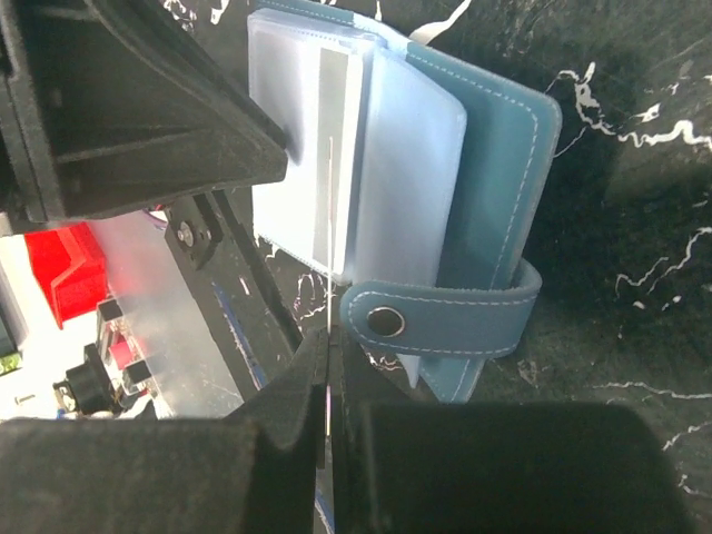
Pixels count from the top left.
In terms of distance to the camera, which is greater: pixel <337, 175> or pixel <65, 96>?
pixel <337, 175>
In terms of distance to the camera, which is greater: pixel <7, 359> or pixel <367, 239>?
pixel <7, 359>
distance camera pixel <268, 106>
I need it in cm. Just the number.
18.9
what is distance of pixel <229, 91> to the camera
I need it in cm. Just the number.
16.6
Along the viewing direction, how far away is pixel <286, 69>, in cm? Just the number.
17.4
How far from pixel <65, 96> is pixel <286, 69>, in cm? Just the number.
7.4
